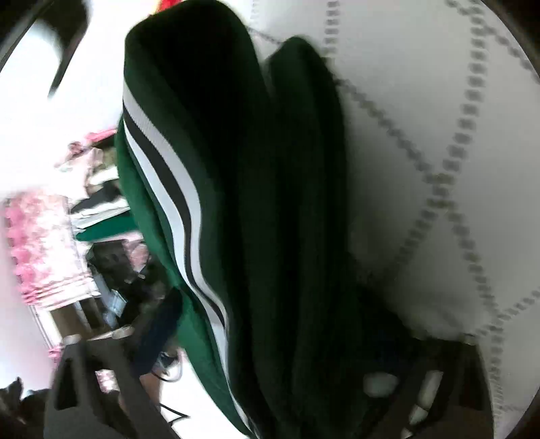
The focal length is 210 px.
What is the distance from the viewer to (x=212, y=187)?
67 millimetres

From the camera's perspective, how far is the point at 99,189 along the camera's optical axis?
1.243m

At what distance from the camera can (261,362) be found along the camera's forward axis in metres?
0.076

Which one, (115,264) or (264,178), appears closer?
(264,178)

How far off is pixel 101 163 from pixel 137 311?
64.56 inches

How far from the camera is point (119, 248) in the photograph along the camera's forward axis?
32.3cm

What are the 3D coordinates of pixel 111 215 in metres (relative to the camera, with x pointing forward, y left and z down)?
(1.328, 1.276, -0.101)

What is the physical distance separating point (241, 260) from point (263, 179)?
0.096 ft

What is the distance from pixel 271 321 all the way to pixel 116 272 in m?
0.360

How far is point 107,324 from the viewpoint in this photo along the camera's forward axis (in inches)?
9.72

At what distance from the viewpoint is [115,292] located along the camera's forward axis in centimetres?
27.6

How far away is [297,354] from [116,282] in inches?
14.02

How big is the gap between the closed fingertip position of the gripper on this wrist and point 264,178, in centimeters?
8.0

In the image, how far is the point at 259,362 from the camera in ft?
0.250

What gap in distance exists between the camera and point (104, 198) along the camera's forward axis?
125.5 cm

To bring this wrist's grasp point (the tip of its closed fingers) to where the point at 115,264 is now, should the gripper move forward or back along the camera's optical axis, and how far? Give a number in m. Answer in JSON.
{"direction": "forward", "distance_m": 0.174}

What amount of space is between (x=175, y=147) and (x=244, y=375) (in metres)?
0.100

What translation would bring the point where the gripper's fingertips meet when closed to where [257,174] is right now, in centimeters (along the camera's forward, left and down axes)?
(-5.9, 0.6, -5.5)

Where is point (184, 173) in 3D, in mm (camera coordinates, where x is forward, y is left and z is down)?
(66, 30, -19)

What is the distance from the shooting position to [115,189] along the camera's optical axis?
1304mm

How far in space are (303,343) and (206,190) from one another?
70 mm

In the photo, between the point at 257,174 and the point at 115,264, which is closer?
the point at 257,174

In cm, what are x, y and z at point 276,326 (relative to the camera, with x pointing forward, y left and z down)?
(7.5, -0.3, 3.8)
